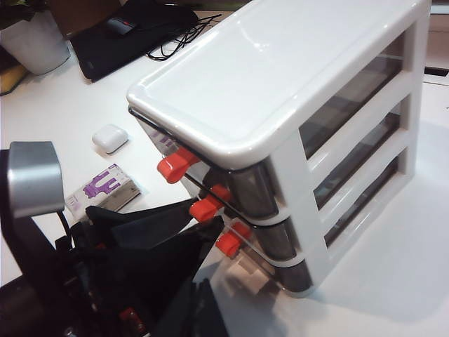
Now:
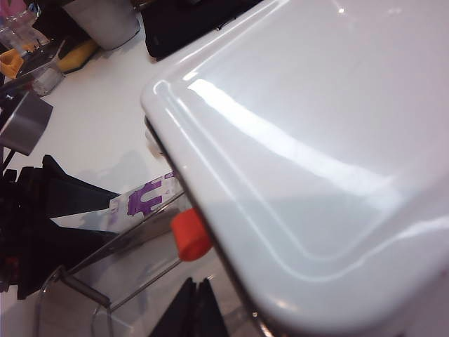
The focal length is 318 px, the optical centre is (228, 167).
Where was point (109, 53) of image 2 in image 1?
[40, 78]
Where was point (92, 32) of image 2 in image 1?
[22, 58]
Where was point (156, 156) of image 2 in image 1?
[103, 156]
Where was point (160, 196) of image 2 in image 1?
[113, 178]
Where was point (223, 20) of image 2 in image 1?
[150, 48]
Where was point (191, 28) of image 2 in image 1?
[123, 54]
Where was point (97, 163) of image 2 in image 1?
hidden
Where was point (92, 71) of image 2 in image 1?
[25, 94]
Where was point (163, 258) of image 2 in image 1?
hidden
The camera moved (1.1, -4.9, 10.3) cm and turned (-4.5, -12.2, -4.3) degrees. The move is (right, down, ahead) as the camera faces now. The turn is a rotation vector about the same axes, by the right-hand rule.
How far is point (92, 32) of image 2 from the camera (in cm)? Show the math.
Match in image 1: (22, 58)
Lens distortion: small
With the camera's turn undone = (22, 58) rotated by (4.5, 12.2, 4.3) degrees = (112, 30)
Disparity in x = 112 − 92 = 20 px
Pixels from centre = 112 − 228 = -116 px
Depth = (focal length × move right − pixels from centre × move ahead) ÷ disparity = (318 × 1.1 − (-116) × 10.3) ÷ 20 = (349.8 − (-1194.8)) ÷ 20 = 1544.6 ÷ 20 = 77.2 cm
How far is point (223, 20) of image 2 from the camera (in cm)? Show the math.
Match in image 1: (150, 48)
Lens distortion: small
With the camera's turn undone = (150, 48) rotated by (4.5, 12.2, 4.3) degrees = (228, 19)
Disparity in x = 228 − 223 = 5 px, too small to triangulate
Depth ≈ 59.4 cm
